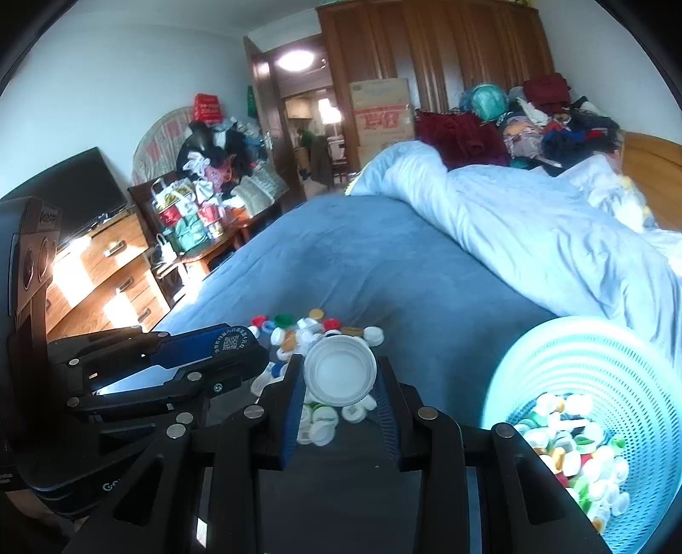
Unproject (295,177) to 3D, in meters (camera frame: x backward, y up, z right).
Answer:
(-2.711, 1.313, -0.452)

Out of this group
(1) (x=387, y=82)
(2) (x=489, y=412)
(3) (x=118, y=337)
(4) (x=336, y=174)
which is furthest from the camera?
(4) (x=336, y=174)

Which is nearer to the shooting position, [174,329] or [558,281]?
[558,281]

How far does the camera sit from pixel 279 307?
0.580m

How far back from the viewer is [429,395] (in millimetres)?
335

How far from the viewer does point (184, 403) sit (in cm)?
8.7

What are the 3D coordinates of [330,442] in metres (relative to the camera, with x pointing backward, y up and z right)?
(-0.292, -0.184, -0.006)

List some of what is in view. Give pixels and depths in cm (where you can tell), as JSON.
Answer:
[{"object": "white cap", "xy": [340, 373], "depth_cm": 11.3}, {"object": "white mesh basket", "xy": [596, 362]}]

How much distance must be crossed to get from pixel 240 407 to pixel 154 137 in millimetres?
1877

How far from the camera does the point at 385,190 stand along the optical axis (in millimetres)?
1191

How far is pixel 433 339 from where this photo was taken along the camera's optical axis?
1.404 ft

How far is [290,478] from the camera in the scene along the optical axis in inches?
10.04

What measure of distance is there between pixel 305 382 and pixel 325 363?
0.012m

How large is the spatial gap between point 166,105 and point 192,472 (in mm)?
2185

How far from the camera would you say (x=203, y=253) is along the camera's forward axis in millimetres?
1312

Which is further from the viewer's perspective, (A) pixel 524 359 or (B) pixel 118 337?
(A) pixel 524 359

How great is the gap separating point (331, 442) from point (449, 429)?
270 mm

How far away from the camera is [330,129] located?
439.0 centimetres
